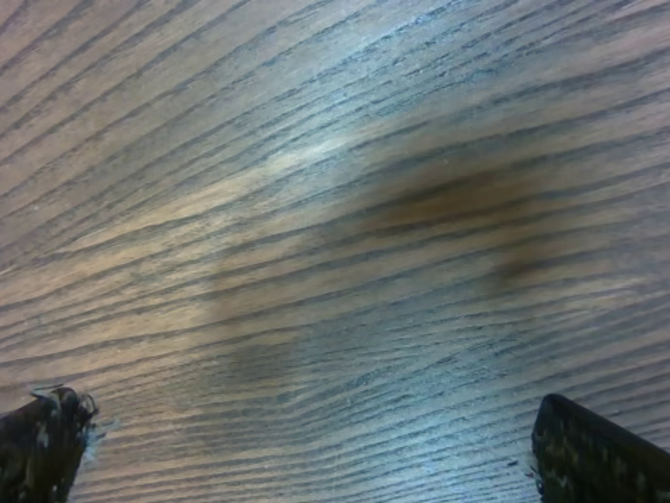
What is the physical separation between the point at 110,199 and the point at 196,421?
8.3 centimetres

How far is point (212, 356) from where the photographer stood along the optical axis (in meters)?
0.15

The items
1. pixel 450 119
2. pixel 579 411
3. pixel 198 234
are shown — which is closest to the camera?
pixel 579 411

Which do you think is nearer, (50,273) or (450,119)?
(450,119)

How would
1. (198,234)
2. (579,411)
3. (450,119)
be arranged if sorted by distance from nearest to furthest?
(579,411) < (450,119) < (198,234)

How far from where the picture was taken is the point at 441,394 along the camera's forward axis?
0.467 feet

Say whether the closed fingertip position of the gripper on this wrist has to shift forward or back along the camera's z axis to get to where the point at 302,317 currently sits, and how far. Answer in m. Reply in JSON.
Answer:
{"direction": "forward", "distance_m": 0.050}

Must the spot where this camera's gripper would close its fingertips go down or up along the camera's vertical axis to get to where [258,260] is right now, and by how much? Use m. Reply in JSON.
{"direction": "up", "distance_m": 0.032}

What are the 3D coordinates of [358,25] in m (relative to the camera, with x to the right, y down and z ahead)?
(0.006, -0.061, 0.122)

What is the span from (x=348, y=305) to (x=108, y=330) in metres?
0.09

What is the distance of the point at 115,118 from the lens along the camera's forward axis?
0.14m

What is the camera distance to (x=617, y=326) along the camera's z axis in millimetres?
129

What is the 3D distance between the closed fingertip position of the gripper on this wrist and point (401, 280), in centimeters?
5.4

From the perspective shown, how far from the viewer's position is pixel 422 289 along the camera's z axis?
0.446 ft

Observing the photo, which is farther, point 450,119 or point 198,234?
point 198,234

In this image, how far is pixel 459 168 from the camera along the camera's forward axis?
0.13 metres

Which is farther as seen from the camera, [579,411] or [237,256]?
[237,256]

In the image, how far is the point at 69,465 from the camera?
0.270 ft

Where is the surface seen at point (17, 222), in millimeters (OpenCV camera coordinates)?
(-113, -10, 156)

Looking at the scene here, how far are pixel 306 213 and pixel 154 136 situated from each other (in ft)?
0.18

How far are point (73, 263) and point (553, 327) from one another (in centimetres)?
15.8

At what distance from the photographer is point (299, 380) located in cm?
15.0

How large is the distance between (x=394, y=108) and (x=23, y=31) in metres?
0.12

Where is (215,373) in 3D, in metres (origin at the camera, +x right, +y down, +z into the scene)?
(-0.041, 0.042, 0.155)

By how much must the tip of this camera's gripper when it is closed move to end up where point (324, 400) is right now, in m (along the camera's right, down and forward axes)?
(0.001, 0.015, 0.055)

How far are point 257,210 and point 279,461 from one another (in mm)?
89

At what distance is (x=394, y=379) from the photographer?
0.473 feet
